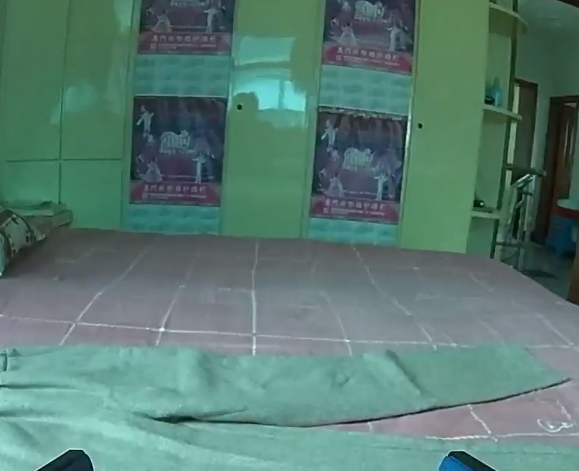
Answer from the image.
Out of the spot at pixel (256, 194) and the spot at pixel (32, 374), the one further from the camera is the spot at pixel (256, 194).
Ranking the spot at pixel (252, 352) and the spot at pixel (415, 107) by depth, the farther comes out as the spot at pixel (415, 107).
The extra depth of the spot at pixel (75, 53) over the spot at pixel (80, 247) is 0.64m.
